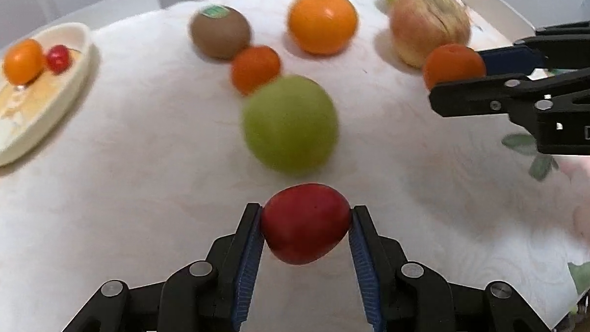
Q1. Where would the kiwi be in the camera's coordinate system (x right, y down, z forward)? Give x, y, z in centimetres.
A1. -6.9, -8.2, 22.3

